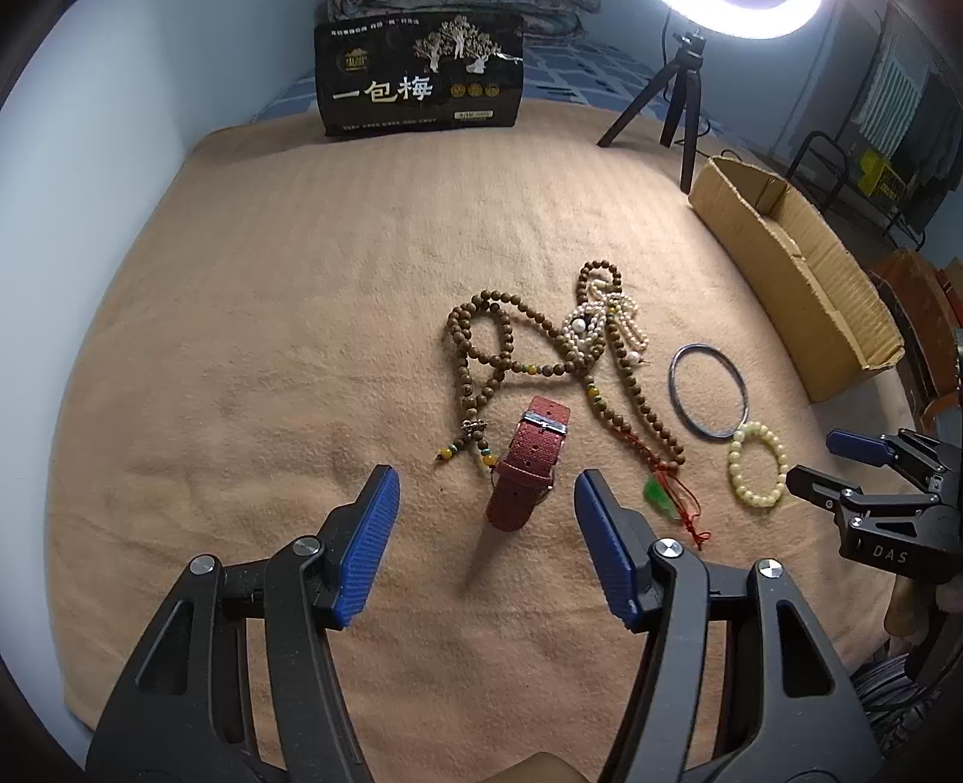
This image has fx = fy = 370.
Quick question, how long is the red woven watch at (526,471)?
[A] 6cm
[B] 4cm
[A]
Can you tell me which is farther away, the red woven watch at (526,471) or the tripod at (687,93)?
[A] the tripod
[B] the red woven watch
[A]
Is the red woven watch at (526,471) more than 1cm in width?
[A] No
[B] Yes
[B]
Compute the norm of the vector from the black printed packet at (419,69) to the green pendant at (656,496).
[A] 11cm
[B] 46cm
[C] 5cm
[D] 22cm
[B]
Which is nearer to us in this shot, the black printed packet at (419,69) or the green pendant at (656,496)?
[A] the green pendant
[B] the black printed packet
[A]
